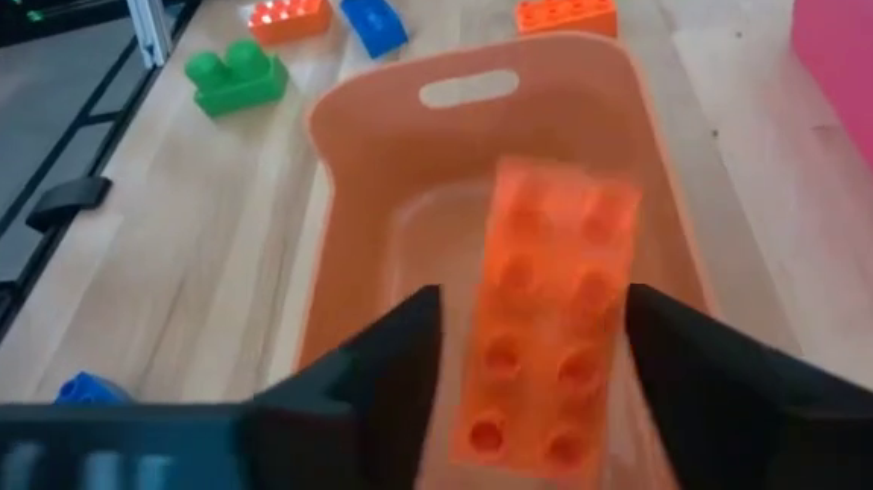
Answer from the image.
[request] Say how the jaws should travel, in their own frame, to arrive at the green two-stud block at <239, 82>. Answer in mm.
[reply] 190 mm to the left, 24 mm up, 269 mm forward.
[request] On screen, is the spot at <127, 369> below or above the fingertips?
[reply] Below.
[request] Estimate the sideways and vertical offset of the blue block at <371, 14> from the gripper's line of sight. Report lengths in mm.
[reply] 98 mm to the left, 71 mm up.
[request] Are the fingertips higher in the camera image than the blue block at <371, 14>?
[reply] No.
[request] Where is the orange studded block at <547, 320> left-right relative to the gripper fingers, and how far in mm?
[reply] 2 mm to the right.
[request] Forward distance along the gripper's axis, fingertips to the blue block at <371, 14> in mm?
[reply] 302 mm.
